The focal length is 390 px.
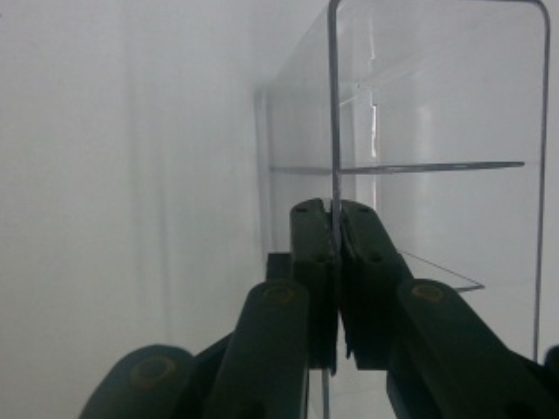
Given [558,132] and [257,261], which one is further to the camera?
[558,132]

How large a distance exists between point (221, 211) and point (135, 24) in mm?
91

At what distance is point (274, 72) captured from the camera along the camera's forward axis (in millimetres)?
194

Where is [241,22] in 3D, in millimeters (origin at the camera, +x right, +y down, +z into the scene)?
(-18, -90, 188)

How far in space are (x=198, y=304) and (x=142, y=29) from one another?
0.422 feet

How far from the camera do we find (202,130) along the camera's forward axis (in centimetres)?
18.5

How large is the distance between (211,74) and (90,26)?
2.07 inches

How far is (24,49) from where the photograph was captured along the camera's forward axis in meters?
0.159

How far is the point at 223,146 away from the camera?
0.189 metres

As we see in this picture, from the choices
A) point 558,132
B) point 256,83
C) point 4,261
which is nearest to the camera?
point 4,261

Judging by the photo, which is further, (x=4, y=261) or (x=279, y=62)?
(x=279, y=62)

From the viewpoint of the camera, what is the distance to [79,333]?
17.5 centimetres

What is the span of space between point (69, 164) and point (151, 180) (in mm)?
34

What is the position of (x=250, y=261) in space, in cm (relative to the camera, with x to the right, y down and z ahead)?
(-1.4, 2.6, 19.9)

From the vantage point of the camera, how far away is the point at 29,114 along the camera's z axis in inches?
6.35

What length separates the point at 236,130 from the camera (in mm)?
191

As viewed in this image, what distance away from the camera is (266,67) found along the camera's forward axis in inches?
7.61
